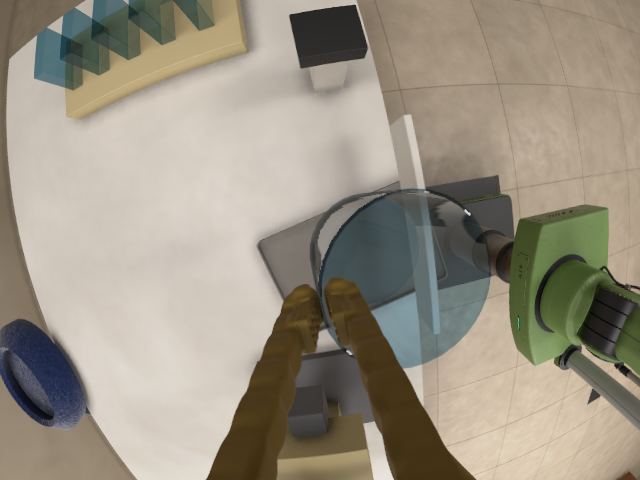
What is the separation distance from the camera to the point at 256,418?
0.075 metres

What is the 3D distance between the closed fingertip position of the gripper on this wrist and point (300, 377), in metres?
0.590

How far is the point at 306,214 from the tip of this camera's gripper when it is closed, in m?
0.474

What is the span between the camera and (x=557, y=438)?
1864mm

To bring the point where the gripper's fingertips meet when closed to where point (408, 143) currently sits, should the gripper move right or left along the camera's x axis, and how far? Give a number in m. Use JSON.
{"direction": "right", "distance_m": 0.129}

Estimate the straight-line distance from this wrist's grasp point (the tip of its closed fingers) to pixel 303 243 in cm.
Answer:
47.5

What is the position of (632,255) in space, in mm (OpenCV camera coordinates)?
(2491, 124, 1533)

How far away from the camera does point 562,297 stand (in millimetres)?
501

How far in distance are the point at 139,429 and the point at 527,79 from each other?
8.124 ft

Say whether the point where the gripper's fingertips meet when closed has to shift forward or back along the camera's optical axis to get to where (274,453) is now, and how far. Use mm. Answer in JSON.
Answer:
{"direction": "back", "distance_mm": 98}

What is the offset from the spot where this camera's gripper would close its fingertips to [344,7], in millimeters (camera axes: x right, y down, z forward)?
(34, -374, 187)

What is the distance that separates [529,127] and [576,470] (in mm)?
4050

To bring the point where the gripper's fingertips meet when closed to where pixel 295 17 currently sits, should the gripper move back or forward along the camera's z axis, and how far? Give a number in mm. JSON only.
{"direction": "forward", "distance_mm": 191}

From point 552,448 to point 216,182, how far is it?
3.547 m

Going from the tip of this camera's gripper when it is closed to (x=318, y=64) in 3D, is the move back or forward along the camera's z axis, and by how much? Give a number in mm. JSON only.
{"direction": "forward", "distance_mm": 236}

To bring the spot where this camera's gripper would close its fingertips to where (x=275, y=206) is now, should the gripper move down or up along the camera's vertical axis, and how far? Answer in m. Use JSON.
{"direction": "up", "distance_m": 0.105}

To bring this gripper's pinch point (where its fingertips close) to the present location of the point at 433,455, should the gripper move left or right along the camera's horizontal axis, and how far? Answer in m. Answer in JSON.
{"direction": "right", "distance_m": 0.022}

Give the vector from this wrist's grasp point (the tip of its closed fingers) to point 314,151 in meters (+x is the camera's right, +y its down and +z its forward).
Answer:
(-0.013, -0.217, 0.441)

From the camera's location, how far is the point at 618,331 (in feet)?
1.161

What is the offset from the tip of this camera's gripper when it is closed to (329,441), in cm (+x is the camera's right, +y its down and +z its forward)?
(1.3, 28.8, 25.0)
